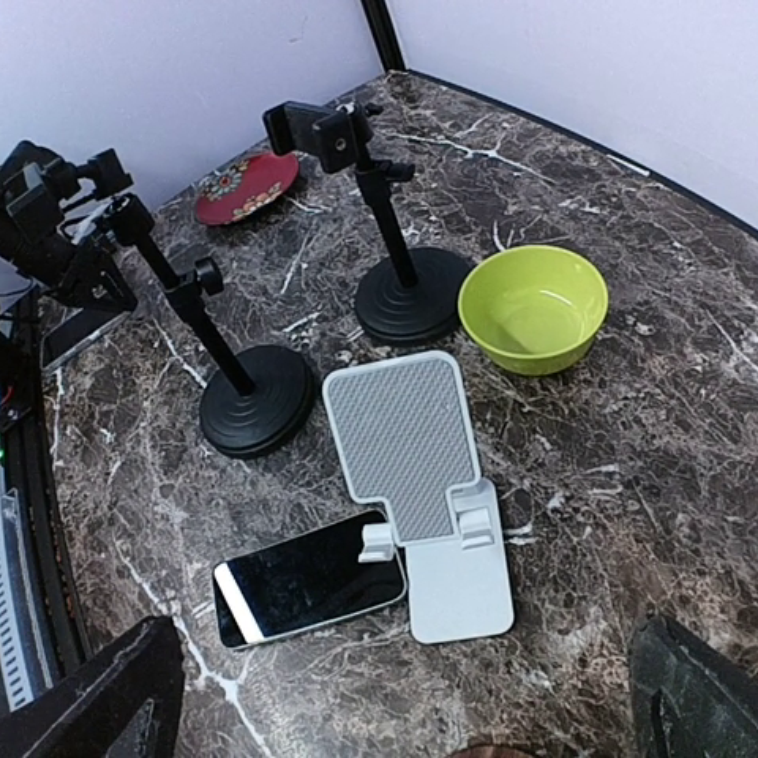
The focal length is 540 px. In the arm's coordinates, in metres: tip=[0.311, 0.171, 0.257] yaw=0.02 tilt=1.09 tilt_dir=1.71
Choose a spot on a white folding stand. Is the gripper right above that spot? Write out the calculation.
White folding stand: at (398, 417)
Where the gripper would land: (499, 697)
Gap right in the image ≈ -0.029 m
Gap up in the image ≈ 0.122 m
Image right, in the arm's axes = (cos(yaw), sin(yaw)) = (cos(0.02), sin(0.02)) = (1.000, 0.020)
Image up, in the arm's axes = (-sin(yaw), cos(yaw)) = (-0.020, 1.000)
Move = gap right · image right + gap up · image up = -0.029 · (1.000, 0.020) + 0.122 · (-0.020, 1.000) = (-0.031, 0.121) m
Target = tip + move = (0.311, 0.171) + (-0.031, 0.121) = (0.280, 0.292) m
Length of the move = √((-0.031)² + 0.121²) = 0.125 m
Lined up (within 0.02 m)? 0.125 ≥ 0.02, so no
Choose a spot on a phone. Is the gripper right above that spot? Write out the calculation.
Phone: at (308, 583)
Where the gripper would land: (499, 697)
Gap right in the image ≈ -0.127 m
Gap up in the image ≈ 0.083 m
Image right, in the arm's axes = (cos(yaw), sin(yaw)) = (cos(0.02), sin(0.02)) = (1.000, 0.020)
Image up, in the arm's axes = (-sin(yaw), cos(yaw)) = (-0.020, 1.000)
Move = gap right · image right + gap up · image up = -0.127 · (1.000, 0.020) + 0.083 · (-0.020, 1.000) = (-0.129, 0.080) m
Target = tip + move = (0.311, 0.171) + (-0.129, 0.080) = (0.182, 0.251) m
Length of the move = √((-0.129)² + 0.080²) = 0.152 m
Lined up (within 0.02 m)? 0.152 ≥ 0.02, so no
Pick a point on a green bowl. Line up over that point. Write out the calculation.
Green bowl: at (532, 303)
Where the gripper would land: (499, 697)
Gap right in the image ≈ 0.054 m
Gap up in the image ≈ 0.296 m
Image right, in the arm's axes = (cos(yaw), sin(yaw)) = (cos(0.02), sin(0.02)) = (1.000, 0.020)
Image up, in the arm's axes = (-sin(yaw), cos(yaw)) = (-0.020, 1.000)
Move = gap right · image right + gap up · image up = 0.054 · (1.000, 0.020) + 0.296 · (-0.020, 1.000) = (0.048, 0.297) m
Target = tip + move = (0.311, 0.171) + (0.048, 0.297) = (0.359, 0.468) m
Length of the move = √(0.048² + 0.297²) = 0.301 m
Lined up already (within 0.02 m)? 0.301 ≥ 0.02, so no
